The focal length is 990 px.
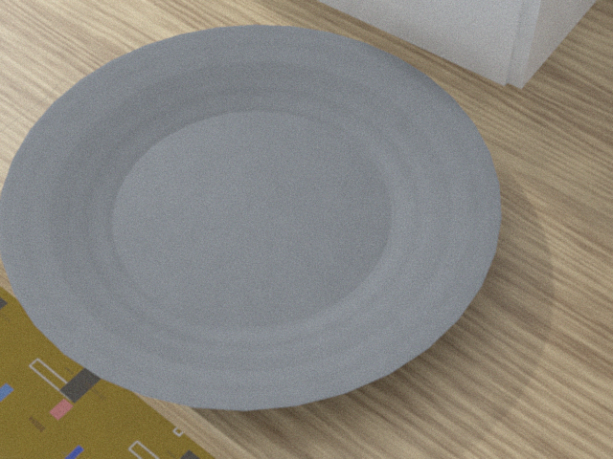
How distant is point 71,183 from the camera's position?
0.500 metres

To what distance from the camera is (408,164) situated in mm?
510

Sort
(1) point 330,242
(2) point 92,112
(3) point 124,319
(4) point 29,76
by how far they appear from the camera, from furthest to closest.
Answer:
(4) point 29,76, (2) point 92,112, (1) point 330,242, (3) point 124,319

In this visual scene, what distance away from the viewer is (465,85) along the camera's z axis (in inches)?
22.01

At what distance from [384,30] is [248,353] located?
0.239 metres

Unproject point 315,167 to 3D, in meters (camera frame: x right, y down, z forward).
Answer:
(0.005, -0.032, 0.515)

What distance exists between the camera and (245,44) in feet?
1.819

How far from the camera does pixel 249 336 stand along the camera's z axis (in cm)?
44.9

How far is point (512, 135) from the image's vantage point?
535 mm

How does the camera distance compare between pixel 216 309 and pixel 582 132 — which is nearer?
pixel 216 309

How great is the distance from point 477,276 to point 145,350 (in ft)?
0.501

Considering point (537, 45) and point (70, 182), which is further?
point (537, 45)

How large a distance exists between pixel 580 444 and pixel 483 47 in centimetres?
23.2

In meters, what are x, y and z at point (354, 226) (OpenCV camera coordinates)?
(0.024, -0.002, 0.491)

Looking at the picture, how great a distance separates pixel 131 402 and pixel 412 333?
80.3 cm

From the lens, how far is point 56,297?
0.450 metres

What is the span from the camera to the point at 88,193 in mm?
499
